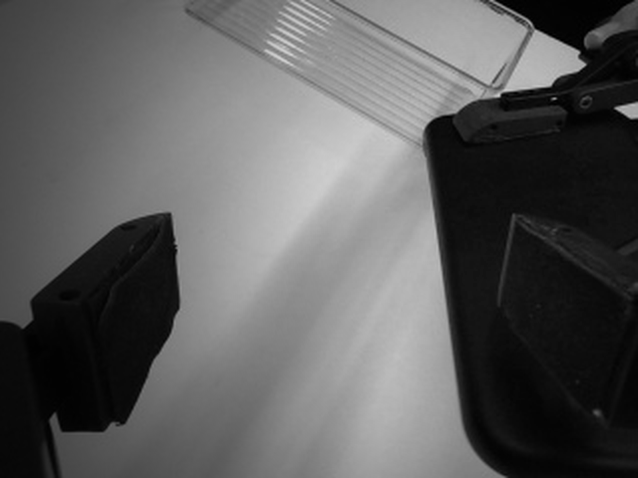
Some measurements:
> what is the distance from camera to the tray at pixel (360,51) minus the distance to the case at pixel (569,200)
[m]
Approximately 0.227 m.
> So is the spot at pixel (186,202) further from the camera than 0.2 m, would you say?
Yes
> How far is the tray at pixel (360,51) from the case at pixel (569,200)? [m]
roughly 0.277 m
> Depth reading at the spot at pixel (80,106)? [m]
0.293 m, roughly.
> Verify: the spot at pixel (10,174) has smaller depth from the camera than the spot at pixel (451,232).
No
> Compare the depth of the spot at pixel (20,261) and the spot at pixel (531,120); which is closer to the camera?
The spot at pixel (531,120), I think.
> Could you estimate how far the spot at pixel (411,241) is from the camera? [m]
It's about 0.296 m away.
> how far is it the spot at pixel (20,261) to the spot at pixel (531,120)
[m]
Just about 0.265 m.
